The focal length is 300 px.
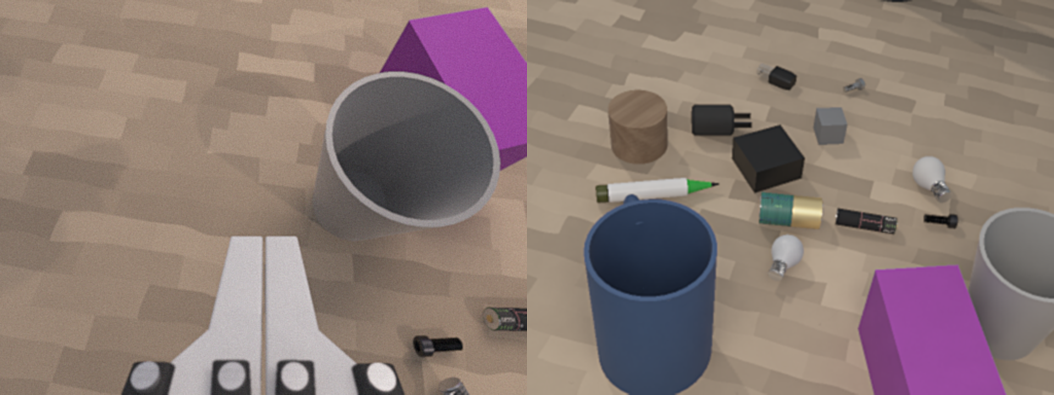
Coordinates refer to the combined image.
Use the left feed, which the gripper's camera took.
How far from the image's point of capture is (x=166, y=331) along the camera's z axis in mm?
190

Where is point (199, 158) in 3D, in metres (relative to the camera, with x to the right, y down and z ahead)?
(-0.050, -0.030, 0.232)

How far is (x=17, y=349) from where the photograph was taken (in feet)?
0.598

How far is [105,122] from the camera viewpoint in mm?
239

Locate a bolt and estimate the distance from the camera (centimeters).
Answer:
[435, 345], 18.6 centimeters

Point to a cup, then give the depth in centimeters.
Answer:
(403, 158), 19.7 centimeters

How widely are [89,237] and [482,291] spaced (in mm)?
277

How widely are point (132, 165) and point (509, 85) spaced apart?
256 mm

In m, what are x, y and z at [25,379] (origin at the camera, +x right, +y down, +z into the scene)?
(-0.142, 0.109, 0.177)

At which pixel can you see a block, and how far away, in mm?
[472, 70], 182 mm

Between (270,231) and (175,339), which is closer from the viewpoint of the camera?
(175,339)

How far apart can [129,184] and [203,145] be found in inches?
2.47

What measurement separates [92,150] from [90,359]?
0.146 metres

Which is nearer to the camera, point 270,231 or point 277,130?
point 270,231

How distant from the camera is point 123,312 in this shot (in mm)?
192

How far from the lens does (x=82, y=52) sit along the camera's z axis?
0.261 metres

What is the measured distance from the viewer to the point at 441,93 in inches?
6.08

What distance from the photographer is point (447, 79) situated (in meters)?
0.179

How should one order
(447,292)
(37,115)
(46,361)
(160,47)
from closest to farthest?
(46,361) < (447,292) < (37,115) < (160,47)

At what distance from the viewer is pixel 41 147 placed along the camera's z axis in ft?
0.749
